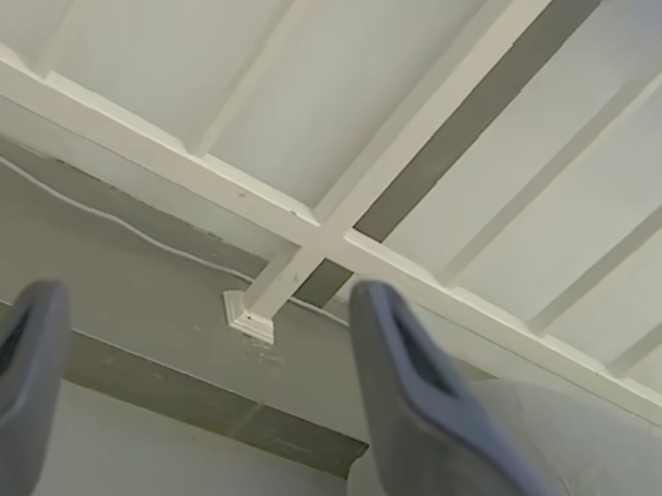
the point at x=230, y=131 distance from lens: 103.8 cm
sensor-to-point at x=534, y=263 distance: 129.6 cm
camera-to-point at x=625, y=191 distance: 123.9 cm
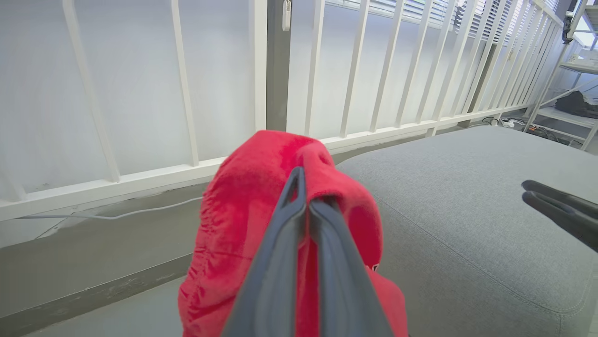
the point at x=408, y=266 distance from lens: 42.1 cm
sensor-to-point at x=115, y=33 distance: 61.5 cm
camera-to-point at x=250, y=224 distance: 10.6 cm
